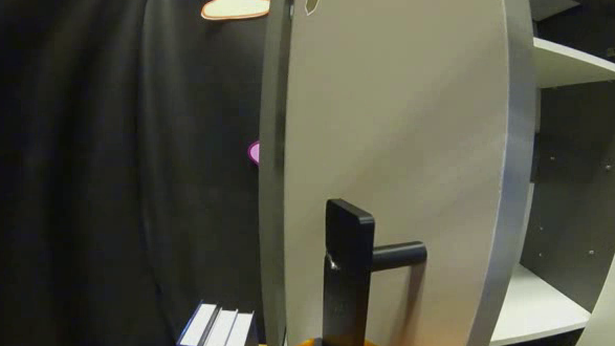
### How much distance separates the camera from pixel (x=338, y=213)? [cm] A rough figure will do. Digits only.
11

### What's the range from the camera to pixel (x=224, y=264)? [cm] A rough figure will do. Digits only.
67

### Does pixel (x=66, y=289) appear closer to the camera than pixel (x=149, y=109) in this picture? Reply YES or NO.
YES

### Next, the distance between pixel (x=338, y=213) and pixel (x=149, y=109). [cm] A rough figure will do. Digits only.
68

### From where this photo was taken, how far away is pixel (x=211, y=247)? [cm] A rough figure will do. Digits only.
67

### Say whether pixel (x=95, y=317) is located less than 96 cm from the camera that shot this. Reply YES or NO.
YES

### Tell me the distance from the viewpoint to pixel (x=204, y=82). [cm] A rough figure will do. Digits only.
65

